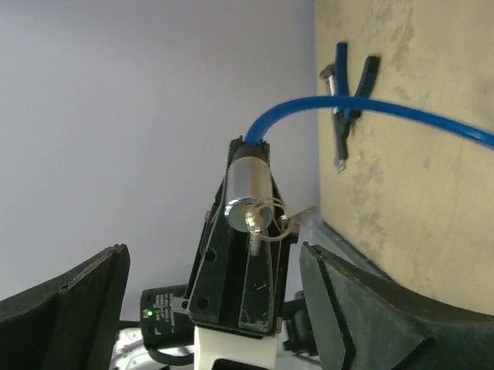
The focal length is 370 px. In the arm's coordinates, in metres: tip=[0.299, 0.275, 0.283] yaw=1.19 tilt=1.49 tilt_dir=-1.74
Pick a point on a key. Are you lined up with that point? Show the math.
Key: at (252, 223)
Going straight down, the gripper lands: right of the image
Gap right in the image ≈ -0.020 m
Gap up in the image ≈ -0.034 m
Image right, in the arm's axes = (cos(yaw), sin(yaw)) = (cos(1.19), sin(1.19)) = (0.372, 0.928)
Image up, in the arm's axes = (-sin(yaw), cos(yaw)) = (-0.928, 0.372)
Move = gap right × image right + gap up × image up = -0.020 × (0.372, 0.928) + (-0.034) × (-0.928, 0.372) = (0.024, -0.031) m
Target = tip + move = (0.299, 0.275) + (0.024, -0.031) = (0.323, 0.244) m
Distance to move = √(0.024² + (-0.031)²) = 0.039 m
Lined up (within 0.02 m)? 0.039 ≥ 0.02, so no
